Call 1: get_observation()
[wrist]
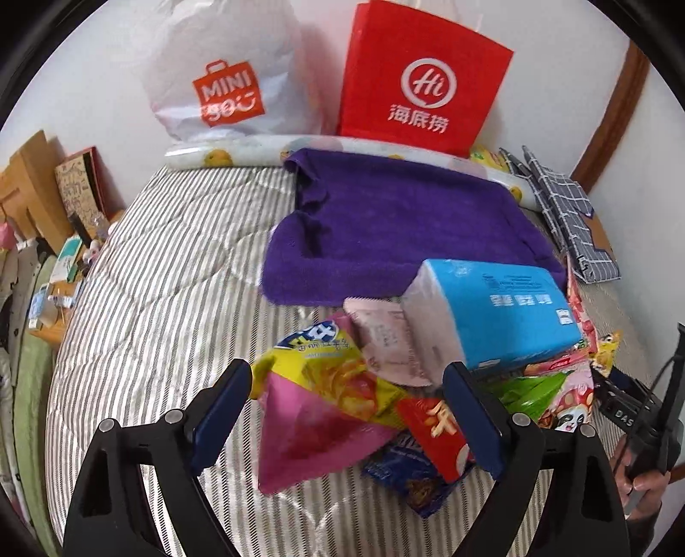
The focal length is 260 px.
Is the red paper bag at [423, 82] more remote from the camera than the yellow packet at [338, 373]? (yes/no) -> yes
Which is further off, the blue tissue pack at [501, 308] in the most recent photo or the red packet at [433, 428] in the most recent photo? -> blue tissue pack
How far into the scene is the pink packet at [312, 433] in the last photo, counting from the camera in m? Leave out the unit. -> 0.11
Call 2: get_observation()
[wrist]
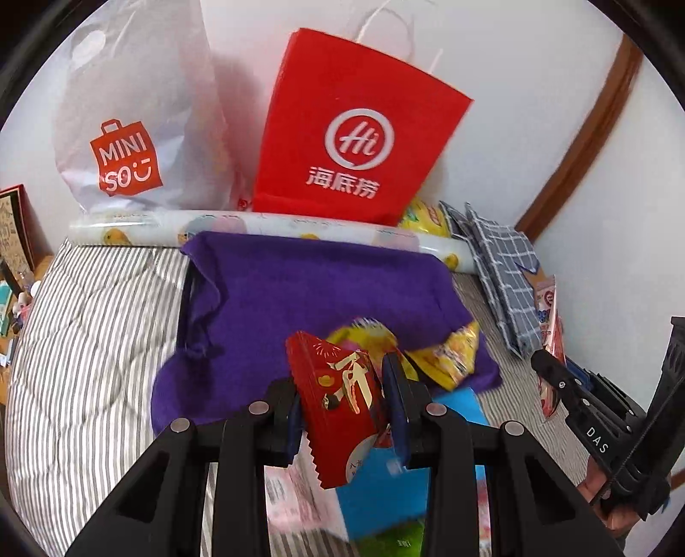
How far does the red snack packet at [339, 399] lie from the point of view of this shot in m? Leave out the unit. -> 0.08
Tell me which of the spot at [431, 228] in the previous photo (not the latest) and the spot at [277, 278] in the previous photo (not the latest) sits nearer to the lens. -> spot at [277, 278] in the previous photo (not the latest)
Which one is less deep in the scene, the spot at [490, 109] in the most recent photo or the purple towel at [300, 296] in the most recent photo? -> purple towel at [300, 296] in the most recent photo
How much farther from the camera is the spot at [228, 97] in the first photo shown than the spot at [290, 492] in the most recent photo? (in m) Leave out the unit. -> 0.11
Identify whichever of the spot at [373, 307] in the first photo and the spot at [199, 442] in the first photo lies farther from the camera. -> spot at [373, 307] in the first photo
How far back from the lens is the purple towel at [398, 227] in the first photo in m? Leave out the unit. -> 0.29
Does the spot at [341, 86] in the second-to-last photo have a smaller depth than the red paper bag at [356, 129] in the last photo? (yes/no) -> no
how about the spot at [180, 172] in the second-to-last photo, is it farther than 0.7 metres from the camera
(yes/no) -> no
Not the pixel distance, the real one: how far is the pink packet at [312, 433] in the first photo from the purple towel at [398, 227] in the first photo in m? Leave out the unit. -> 0.24
